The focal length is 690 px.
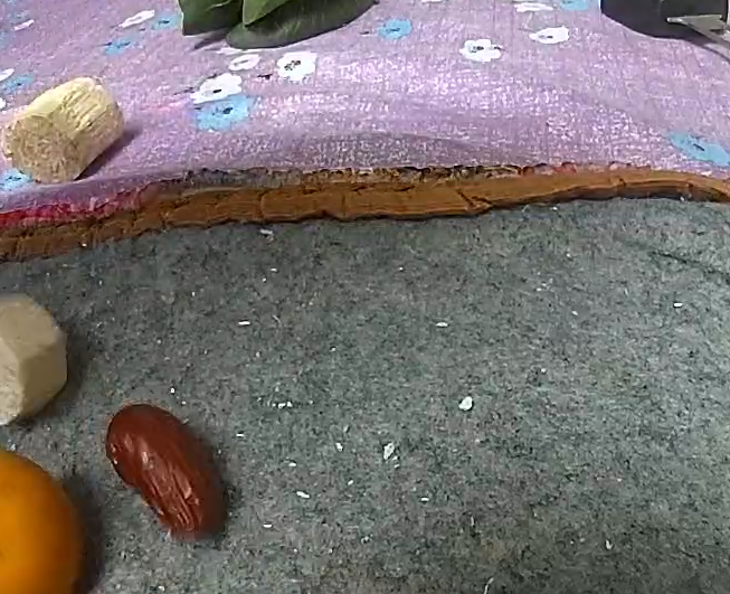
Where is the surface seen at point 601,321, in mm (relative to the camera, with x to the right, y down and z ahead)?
(53, 5, 149)

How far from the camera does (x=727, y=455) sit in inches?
4.64

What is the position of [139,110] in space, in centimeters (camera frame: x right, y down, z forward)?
(-10.0, -8.4, 28.4)

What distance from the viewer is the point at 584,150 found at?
21.2 centimetres

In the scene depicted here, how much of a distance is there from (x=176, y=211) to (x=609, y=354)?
0.127m

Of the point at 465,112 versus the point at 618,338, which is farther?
the point at 465,112

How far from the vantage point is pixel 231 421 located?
14.5 cm

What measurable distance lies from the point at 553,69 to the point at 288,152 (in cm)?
11.4

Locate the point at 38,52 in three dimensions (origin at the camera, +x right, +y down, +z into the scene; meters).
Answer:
(-0.222, -0.173, 0.407)

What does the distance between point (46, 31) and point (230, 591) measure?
465 millimetres

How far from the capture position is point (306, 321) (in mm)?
163

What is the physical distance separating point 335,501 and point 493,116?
0.156 meters

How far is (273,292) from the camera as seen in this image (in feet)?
0.563

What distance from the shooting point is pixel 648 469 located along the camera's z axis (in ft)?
0.393

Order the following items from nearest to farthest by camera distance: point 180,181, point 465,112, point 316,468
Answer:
1. point 316,468
2. point 180,181
3. point 465,112

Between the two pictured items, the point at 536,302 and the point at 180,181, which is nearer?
the point at 536,302

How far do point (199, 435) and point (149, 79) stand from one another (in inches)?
8.88

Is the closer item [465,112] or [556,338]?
[556,338]

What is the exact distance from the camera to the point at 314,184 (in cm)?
19.3

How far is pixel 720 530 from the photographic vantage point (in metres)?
0.107

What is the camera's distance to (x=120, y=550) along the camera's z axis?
126 millimetres

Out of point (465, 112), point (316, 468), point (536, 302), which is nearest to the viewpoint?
point (316, 468)

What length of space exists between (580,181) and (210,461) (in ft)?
0.371
